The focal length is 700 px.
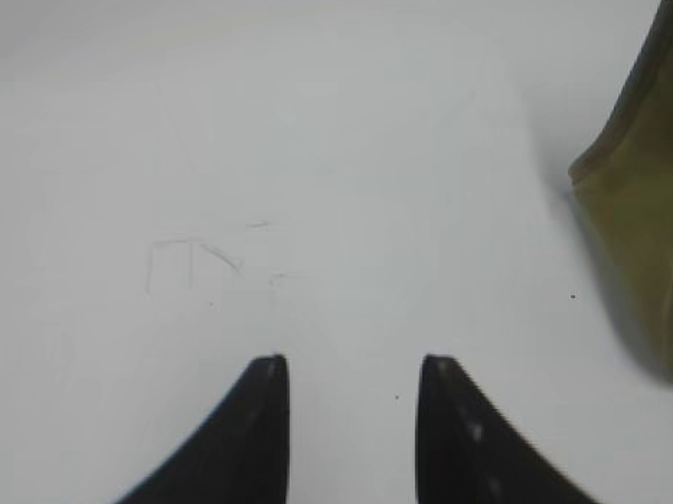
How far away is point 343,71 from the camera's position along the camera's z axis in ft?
1.571

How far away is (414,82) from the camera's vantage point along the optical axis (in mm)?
470

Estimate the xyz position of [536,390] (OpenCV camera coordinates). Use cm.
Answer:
(9.1, 6.3, 32.6)

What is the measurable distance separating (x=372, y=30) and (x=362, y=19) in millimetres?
17

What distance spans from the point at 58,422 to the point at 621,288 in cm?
27.3

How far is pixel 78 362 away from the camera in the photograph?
33.8cm

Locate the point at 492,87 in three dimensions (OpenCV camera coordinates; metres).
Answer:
(0.103, -0.110, 0.465)

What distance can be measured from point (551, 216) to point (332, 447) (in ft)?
0.590

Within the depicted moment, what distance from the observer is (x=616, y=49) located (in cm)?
48.7

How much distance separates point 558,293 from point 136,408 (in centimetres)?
21.2

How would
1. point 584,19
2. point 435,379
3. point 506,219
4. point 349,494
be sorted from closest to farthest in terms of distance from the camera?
1. point 435,379
2. point 349,494
3. point 506,219
4. point 584,19

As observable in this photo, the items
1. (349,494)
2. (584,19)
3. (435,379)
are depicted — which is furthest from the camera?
(584,19)

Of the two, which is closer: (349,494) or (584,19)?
(349,494)

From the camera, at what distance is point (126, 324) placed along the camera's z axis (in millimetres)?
351

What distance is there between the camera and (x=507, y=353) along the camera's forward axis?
0.338 metres

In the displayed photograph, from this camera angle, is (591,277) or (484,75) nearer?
(591,277)

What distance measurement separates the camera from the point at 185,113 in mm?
452

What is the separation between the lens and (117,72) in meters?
0.481

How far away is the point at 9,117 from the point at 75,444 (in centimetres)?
23.9

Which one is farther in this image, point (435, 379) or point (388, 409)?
point (388, 409)

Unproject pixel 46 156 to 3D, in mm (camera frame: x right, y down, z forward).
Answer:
(-175, -58, 428)

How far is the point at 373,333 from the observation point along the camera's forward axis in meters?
0.346

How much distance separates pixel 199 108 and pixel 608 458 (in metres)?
0.311
